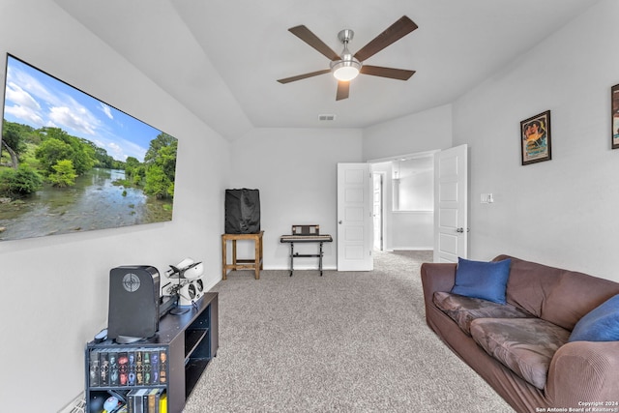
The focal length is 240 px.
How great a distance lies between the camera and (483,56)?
2469 millimetres

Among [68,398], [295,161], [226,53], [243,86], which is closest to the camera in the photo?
[68,398]

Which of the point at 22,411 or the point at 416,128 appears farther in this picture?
the point at 416,128

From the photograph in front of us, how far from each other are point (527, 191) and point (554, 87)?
3.12 ft

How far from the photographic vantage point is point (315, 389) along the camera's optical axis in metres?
1.66

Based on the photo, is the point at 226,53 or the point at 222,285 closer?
the point at 226,53

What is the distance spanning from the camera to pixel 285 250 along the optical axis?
468cm

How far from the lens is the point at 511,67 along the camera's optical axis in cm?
258

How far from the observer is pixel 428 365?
1.89m

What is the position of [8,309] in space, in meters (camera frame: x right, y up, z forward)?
(-1.41, -0.48, 1.13)

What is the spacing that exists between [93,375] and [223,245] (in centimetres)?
279

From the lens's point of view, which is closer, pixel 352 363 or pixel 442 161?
pixel 352 363

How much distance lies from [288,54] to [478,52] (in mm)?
1883

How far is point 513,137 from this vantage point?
8.53 feet

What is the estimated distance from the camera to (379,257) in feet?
18.6

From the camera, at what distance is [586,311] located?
1.58m

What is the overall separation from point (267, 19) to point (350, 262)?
12.5 feet

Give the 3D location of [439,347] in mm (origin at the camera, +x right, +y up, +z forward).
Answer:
(1139, -1236, 2115)

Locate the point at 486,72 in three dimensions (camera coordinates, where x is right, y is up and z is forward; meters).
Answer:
(2.02, 1.54, 2.76)

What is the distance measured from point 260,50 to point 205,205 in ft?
7.11

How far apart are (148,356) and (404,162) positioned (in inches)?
266

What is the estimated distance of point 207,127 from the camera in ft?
11.8

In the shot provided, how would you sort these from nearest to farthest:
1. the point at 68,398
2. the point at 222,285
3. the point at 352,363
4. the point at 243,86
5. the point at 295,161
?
the point at 68,398
the point at 352,363
the point at 243,86
the point at 222,285
the point at 295,161
